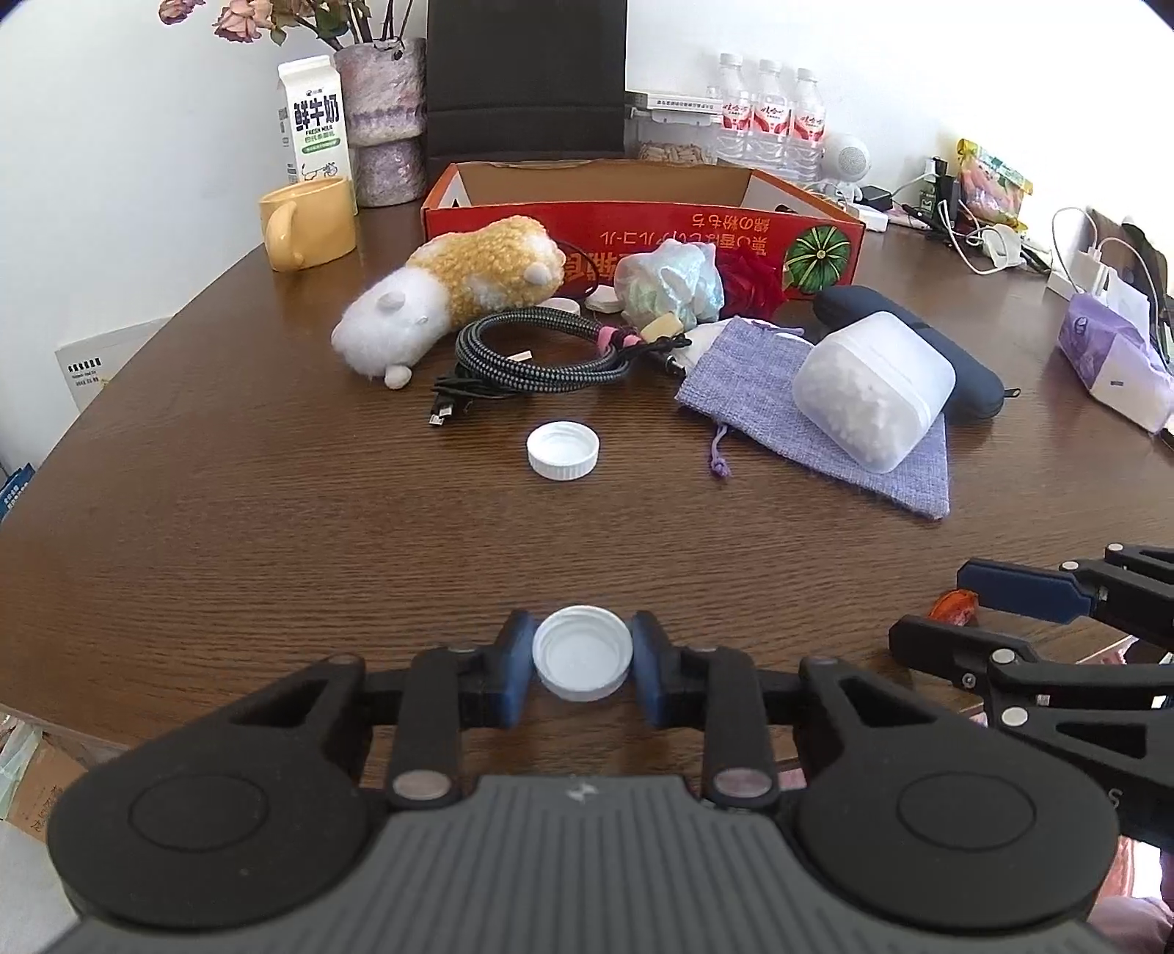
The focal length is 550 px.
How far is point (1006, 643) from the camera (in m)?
0.12
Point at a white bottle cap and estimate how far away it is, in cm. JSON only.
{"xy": [560, 448], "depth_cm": 22.8}
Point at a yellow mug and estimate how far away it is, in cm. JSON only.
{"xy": [307, 220], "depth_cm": 41.8}
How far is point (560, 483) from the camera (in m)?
0.23
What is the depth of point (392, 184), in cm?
61.7
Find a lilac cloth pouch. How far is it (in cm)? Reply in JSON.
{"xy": [739, 382], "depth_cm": 26.2}
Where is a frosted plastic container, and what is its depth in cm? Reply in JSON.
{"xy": [870, 385], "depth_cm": 21.2}
